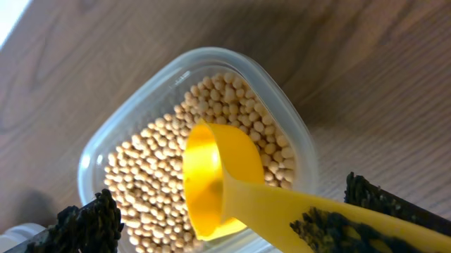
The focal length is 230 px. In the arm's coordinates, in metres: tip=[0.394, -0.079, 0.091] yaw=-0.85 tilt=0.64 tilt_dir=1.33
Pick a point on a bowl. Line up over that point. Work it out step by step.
Bowl: at (207, 60)
Going straight down, the gripper lands at: (232, 202)
Offset right in the image ~ -0.023 m
Offset up in the image ~ 0.076 m
Image right, in the arm's axes = (cos(yaw), sin(yaw)) = (cos(-0.85), sin(-0.85)) = (0.660, -0.751)
Image up, in the arm's axes = (-sin(yaw), cos(yaw)) = (0.751, 0.660)
Move = offset right * image right + offset up * image up = -0.023 * (0.660, -0.751) + 0.076 * (0.751, 0.660) = (0.042, 0.067) m
New position = tip + move = (0.394, -0.079) + (0.042, 0.067) = (0.436, -0.012) m
Distance to move = sqrt(0.042**2 + 0.067**2) = 0.079 m
Already lined up (within 0.02 m)? 0.079 >= 0.02, so no
